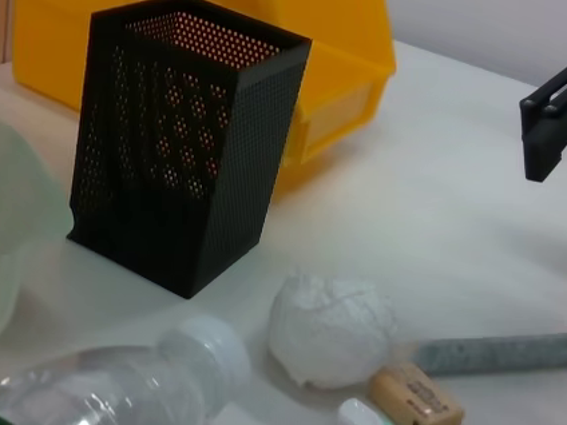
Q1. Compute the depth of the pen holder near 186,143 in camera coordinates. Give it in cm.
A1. approximately 33.2 cm

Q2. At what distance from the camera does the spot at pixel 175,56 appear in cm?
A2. approximately 31.8 cm

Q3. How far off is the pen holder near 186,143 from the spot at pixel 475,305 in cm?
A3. approximately 17.8 cm

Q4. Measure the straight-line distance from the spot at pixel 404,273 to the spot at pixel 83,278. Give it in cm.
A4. approximately 16.8 cm

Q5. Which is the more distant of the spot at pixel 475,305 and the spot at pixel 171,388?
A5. the spot at pixel 475,305

